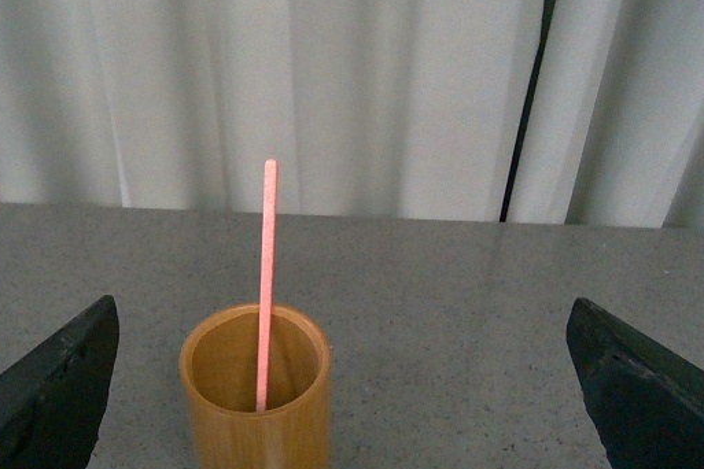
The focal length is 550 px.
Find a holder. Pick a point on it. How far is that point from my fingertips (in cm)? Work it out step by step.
Where the fingertips would meet: at (330, 312), depth ≈ 10.0 cm
Holder: at (255, 414), depth ≈ 26.1 cm
Ahead = object depth - fingertip depth = 26.1 - 10.0 = 16.1 cm
Right of the fingertips ≈ -2.3 cm
Down from the fingertips ≈ 8.6 cm
Distance = sqrt(ahead^2 + right^2 + down^2) = sqrt(16.1^2 + (-2.3)^2 + 8.6^2) = 18.4 cm
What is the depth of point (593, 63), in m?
0.53
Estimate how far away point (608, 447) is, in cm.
8.9
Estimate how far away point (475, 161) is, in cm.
60.1
